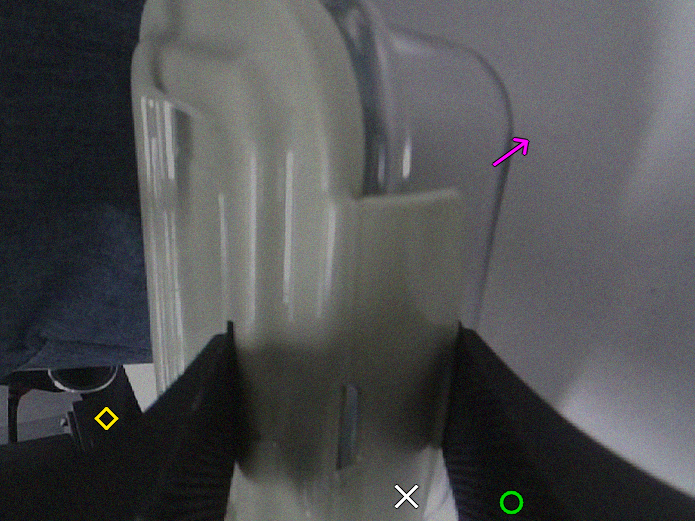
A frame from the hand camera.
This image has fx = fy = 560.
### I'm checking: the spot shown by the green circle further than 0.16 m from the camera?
No.

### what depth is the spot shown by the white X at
0.114 m.

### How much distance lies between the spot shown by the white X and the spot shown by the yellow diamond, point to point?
0.487 m.

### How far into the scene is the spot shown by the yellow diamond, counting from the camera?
0.528 m.

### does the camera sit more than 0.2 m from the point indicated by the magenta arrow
No.

